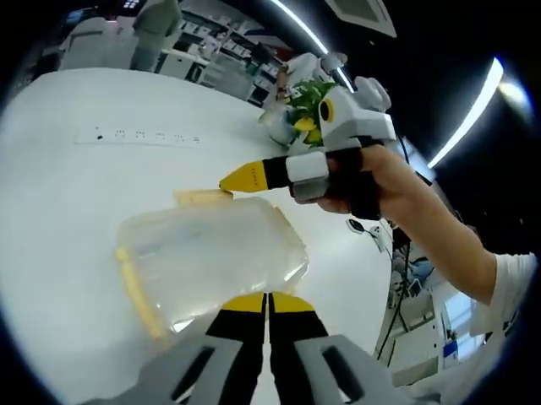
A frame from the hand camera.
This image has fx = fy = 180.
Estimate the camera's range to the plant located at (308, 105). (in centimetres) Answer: Approximately 45.6 cm.
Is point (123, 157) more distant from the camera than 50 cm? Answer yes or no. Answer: No.
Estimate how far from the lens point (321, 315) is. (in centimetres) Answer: Approximately 24.6 cm.
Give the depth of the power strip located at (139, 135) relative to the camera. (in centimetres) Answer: Approximately 24.9 cm.
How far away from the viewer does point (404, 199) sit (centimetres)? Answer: Approximately 13.1 cm.
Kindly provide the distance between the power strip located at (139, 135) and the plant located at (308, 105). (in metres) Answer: Approximately 0.450 m.
